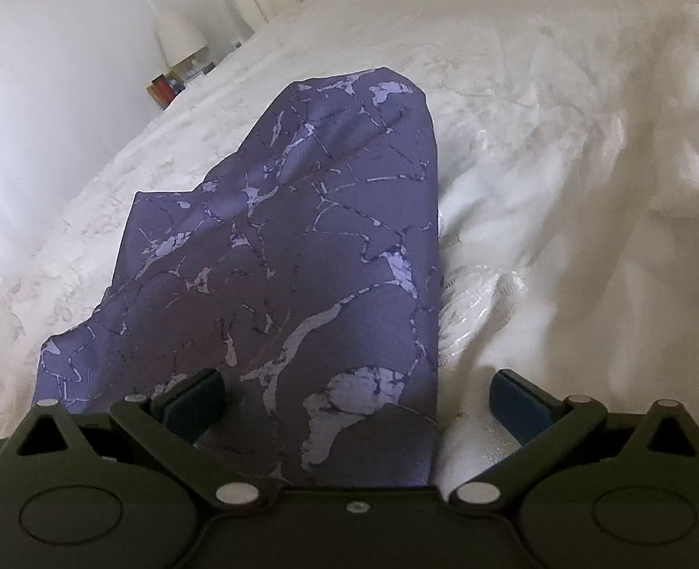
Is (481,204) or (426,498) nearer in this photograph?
(426,498)

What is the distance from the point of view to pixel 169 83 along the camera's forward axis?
1545 mm

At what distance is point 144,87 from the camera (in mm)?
1565

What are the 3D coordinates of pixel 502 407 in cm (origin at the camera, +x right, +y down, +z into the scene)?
(4.7, 3.8, 11.6)

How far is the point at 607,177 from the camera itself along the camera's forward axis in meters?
0.178

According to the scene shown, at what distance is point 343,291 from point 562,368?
0.278ft

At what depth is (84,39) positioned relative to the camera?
4.144 feet

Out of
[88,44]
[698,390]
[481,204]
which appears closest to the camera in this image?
[698,390]

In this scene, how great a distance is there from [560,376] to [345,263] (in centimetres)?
9.1

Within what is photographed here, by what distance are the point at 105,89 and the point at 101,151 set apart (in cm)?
28.6

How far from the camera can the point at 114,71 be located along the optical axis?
142.5 centimetres

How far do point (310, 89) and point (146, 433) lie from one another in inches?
9.78

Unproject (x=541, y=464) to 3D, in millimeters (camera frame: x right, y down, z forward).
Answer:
(34, 32, 62)

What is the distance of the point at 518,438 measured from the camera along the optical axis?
0.339 feet

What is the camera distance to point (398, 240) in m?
0.166

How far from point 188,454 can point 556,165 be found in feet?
0.747

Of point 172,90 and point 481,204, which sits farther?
point 172,90

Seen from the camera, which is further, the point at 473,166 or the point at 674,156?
the point at 473,166

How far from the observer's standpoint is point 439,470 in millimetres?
130

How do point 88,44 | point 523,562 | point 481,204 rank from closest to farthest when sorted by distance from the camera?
1. point 523,562
2. point 481,204
3. point 88,44

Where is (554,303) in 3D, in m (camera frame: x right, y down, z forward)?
(0.083, 0.008, 0.151)

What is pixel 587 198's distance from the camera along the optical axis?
0.177m

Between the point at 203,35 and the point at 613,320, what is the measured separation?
6.331ft
